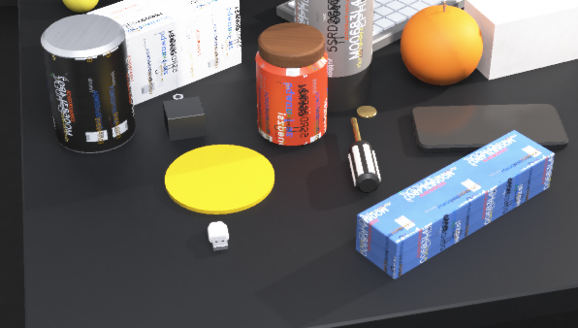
> What's the distance from my viewpoint to the point at (x=357, y=260)?
88.7 cm
> In this image, is the screwdriver located at (x=363, y=163) over 40 cm away from the camera? Return a boolean.
true
> Check whether the distance from the camera to the box located at (x=529, y=27) exceeds 250 cm. Return a boolean.
false
> From where the camera is, is the point at (x=388, y=31) the more distant one compared to the point at (x=318, y=108)? Return a boolean.
true
> Quick check: how far is the box located at (x=529, y=27) from the screwdriver located at (x=363, y=163)?
25.8 cm
